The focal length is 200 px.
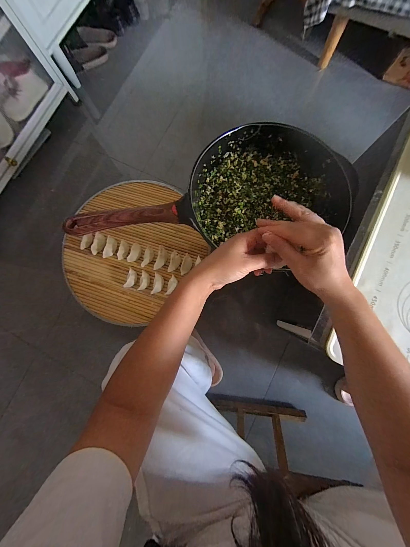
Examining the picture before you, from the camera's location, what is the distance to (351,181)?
1.183 ft

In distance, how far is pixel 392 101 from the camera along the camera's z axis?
63.9 cm

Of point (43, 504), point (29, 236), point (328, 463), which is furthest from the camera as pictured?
point (29, 236)

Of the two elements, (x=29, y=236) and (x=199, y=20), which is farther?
(x=199, y=20)

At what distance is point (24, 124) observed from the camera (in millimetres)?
569

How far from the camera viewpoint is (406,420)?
198 millimetres

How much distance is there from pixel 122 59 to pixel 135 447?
3.645 feet

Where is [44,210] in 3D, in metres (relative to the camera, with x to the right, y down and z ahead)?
(-0.550, -0.216, 0.679)

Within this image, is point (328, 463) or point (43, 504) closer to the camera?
point (43, 504)

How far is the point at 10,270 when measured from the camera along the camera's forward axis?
2.001ft

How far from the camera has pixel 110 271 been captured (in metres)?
0.560

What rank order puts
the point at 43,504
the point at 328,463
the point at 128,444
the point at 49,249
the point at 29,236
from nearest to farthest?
1. the point at 43,504
2. the point at 128,444
3. the point at 328,463
4. the point at 29,236
5. the point at 49,249

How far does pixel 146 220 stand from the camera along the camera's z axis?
345mm

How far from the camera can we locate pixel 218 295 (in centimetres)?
67.6

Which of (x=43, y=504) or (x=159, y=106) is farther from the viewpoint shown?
(x=159, y=106)

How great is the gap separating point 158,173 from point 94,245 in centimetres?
36.4

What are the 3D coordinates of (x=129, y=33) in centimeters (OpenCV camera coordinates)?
(-26.1, -83.0, 68.8)

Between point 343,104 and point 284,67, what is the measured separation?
0.243 metres

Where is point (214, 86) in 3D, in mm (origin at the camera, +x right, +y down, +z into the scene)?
(33, -666, 707)

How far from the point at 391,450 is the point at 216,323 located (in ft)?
1.592

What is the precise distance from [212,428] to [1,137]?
856mm

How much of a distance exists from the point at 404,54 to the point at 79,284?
1.168 m

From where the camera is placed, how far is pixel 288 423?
0.572 m
